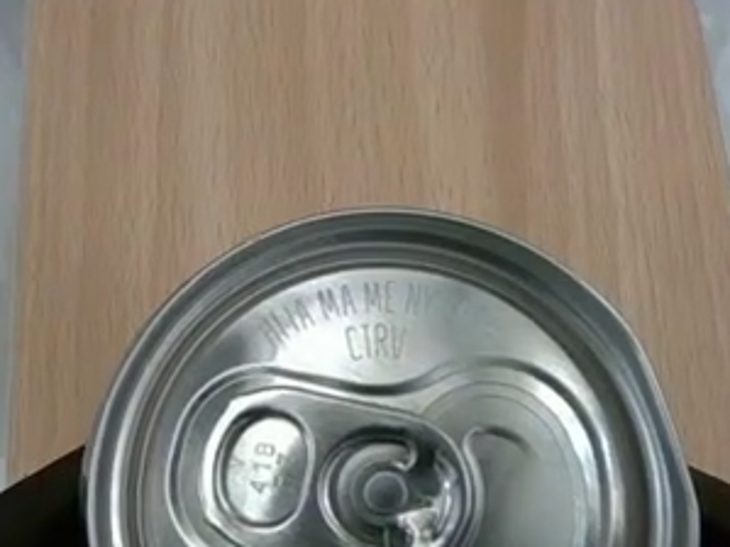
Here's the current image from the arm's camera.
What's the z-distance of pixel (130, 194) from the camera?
~207 millimetres.
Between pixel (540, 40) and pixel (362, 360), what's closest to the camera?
Pixel (362, 360).
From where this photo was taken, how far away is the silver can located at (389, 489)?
~83 millimetres.
